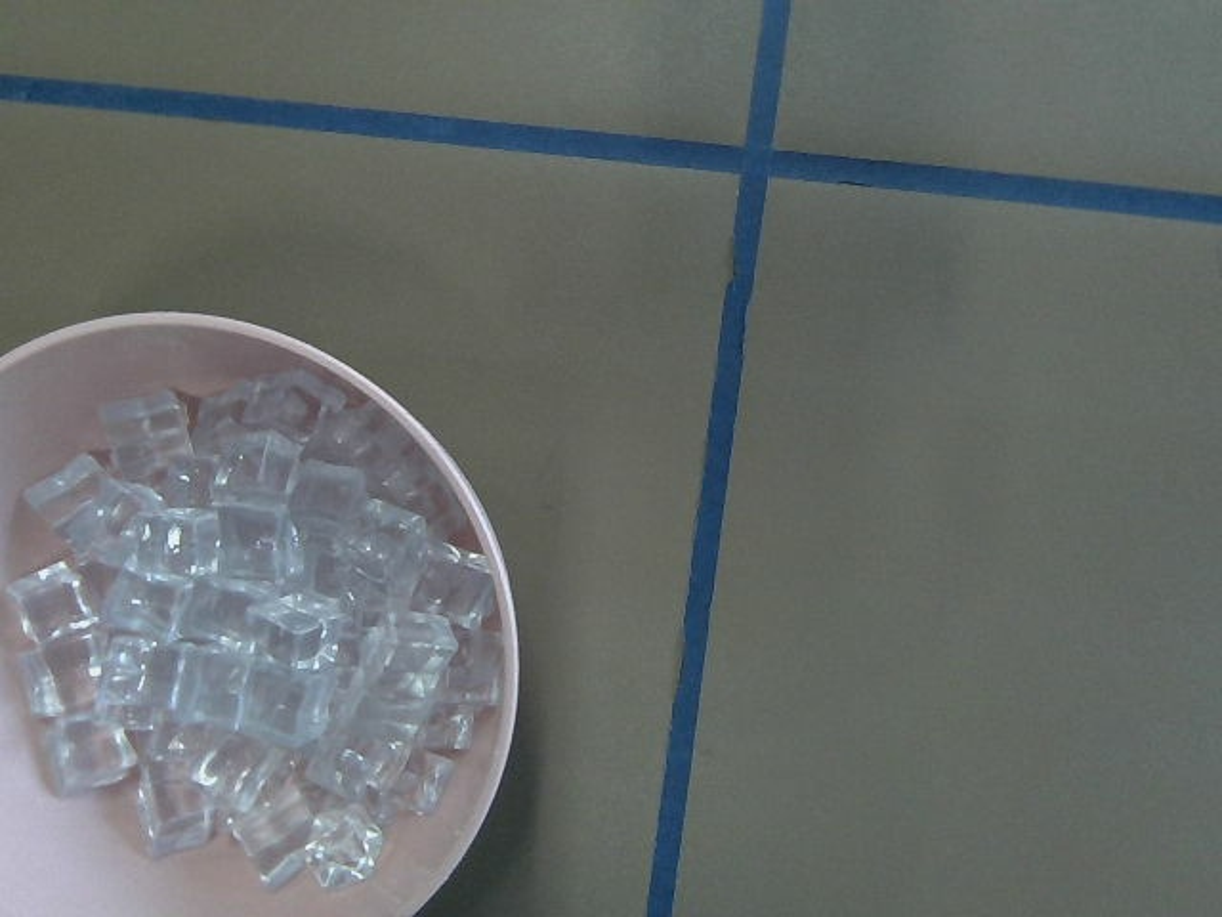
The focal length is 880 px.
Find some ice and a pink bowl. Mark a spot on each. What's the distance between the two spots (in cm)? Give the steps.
Ice: pixel (48, 597), depth ≈ 31.1 cm
Pink bowl: pixel (73, 858), depth ≈ 30.1 cm
Gap in the image plane ≈ 8.9 cm
Depth gap = 31.1 - 30.1 = 1.0 cm
Total distance = √(gap in the image plane² + depth gap²) = √(8.9² + 1.0²) = 9.0 cm
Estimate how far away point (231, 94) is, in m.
0.343
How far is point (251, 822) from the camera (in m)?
0.307
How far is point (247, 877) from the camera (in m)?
0.308
